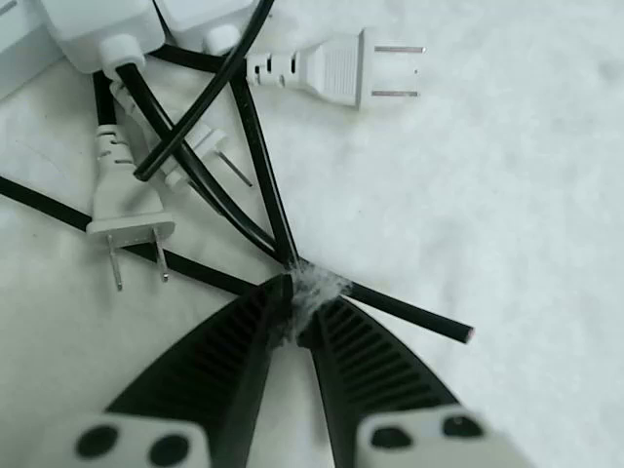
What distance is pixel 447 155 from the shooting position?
0.139 meters

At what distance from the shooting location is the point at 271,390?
13.3 centimetres

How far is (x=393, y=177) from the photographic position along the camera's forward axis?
139 millimetres

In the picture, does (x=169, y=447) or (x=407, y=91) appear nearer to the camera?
(x=169, y=447)

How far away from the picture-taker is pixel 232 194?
14.0 centimetres

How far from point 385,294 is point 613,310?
6.9 cm

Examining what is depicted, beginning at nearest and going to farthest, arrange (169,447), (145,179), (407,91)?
(169,447), (145,179), (407,91)

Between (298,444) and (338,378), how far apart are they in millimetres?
50

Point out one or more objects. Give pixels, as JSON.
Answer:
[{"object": "black cable", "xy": [264, 186]}]

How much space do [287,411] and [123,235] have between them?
70 mm

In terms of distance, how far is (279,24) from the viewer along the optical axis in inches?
5.74

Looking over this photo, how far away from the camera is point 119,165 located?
0.431 feet

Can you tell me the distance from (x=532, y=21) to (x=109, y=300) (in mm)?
161

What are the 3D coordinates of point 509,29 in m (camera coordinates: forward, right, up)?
(0.143, 0.065, 0.064)

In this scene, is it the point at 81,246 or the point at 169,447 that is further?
the point at 81,246

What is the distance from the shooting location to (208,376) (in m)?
0.092

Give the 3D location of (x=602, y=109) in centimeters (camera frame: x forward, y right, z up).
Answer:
(13.9, 9.3, 3.7)

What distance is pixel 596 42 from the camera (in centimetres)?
14.2
